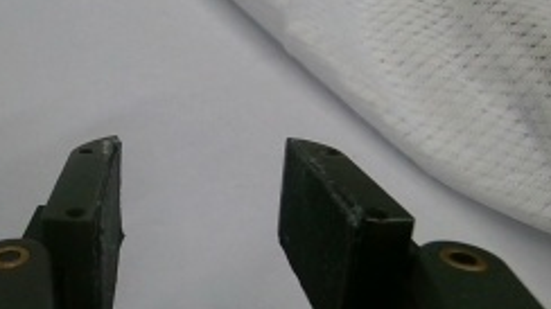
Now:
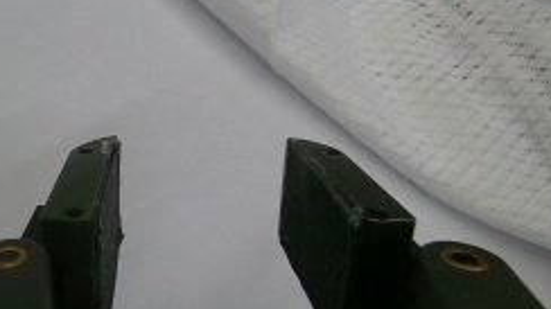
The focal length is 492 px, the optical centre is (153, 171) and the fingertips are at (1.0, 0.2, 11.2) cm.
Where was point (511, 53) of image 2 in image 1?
[512, 41]
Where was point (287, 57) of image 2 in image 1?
[299, 40]
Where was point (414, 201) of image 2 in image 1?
[412, 180]
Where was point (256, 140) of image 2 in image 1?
[260, 132]
